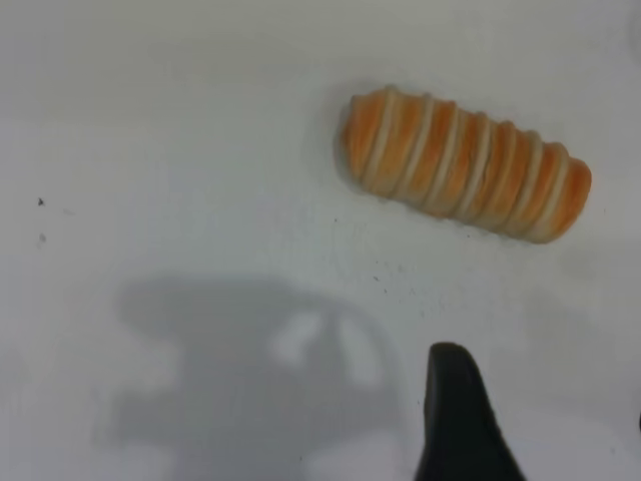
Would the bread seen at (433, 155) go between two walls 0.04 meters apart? no
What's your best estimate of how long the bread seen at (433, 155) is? 13.1 centimeters
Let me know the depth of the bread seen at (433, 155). 30.1 centimeters
